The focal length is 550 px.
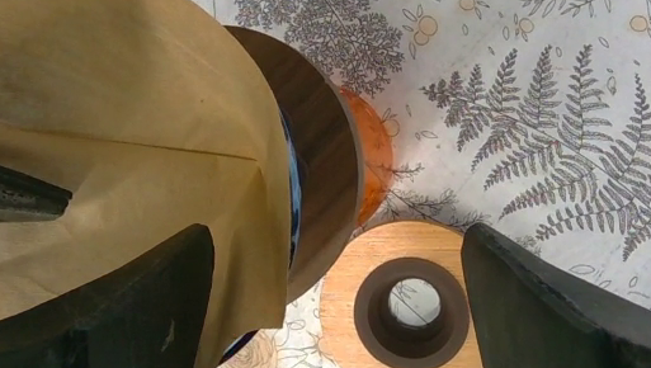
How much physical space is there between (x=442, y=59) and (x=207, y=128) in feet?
0.62

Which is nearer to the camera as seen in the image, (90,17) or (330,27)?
(90,17)

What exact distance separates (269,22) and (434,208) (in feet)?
0.48

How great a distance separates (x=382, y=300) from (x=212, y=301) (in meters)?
0.18

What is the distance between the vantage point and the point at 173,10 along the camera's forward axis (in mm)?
120

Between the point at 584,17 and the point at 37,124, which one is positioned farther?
the point at 584,17

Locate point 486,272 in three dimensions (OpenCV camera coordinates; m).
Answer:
(0.037, 0.020, 0.125)

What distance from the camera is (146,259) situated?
0.375 feet

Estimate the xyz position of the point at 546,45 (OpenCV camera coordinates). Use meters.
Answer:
(0.119, -0.075, 0.288)

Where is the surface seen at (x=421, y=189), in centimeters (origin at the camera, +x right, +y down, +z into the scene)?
(5.5, 0.3, 31.0)

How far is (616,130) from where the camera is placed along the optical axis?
0.929ft

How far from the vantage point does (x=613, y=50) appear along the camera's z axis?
0.28 metres

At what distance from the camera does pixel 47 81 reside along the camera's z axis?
0.460 feet

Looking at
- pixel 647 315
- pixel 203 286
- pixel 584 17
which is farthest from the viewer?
pixel 584 17

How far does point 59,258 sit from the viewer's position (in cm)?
15.2

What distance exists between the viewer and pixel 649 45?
0.906 feet

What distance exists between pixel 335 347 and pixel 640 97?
20.9 cm

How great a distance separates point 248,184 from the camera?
147 millimetres

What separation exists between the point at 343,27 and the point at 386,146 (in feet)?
0.24

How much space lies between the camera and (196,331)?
0.432ft

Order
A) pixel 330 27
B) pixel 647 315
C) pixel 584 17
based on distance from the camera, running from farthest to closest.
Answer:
pixel 330 27 > pixel 584 17 > pixel 647 315

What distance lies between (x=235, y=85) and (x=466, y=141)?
0.650 ft

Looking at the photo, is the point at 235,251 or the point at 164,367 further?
the point at 235,251
